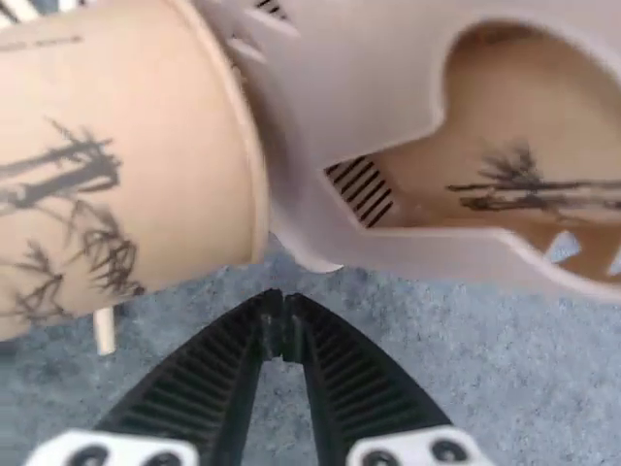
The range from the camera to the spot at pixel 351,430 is 8.2 centimeters.
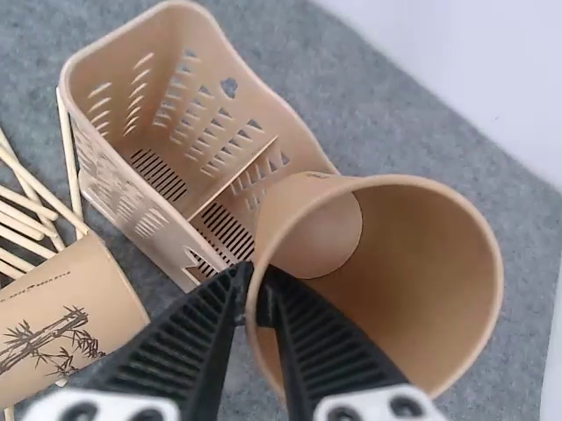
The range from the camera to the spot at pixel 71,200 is 28.5 centimeters.
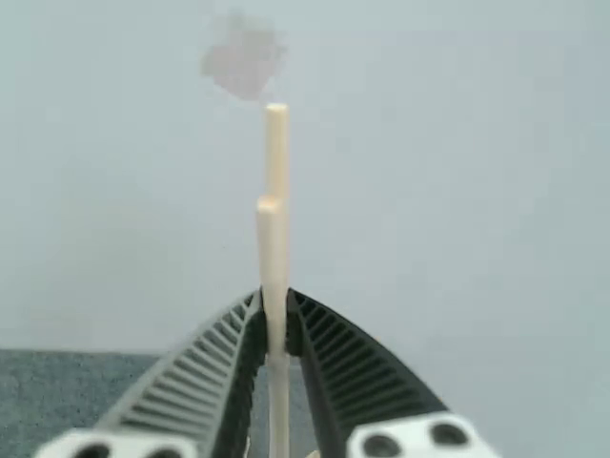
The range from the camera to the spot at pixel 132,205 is 39.2 centimeters.
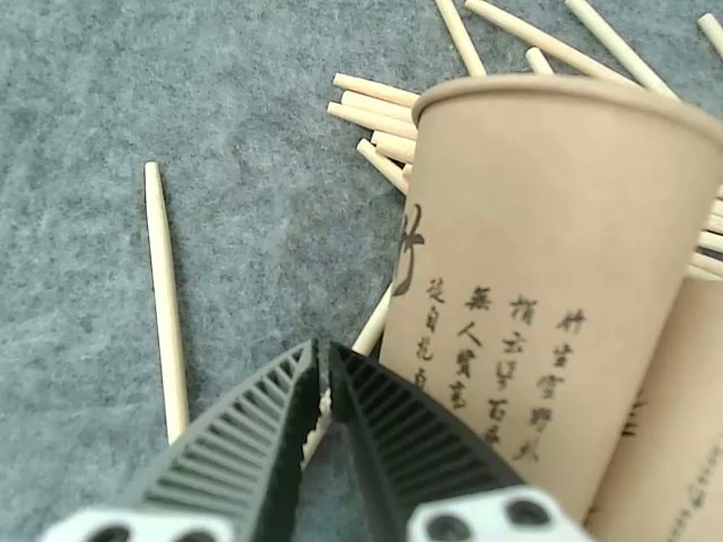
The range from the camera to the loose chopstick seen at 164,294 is 16.0 centimeters.
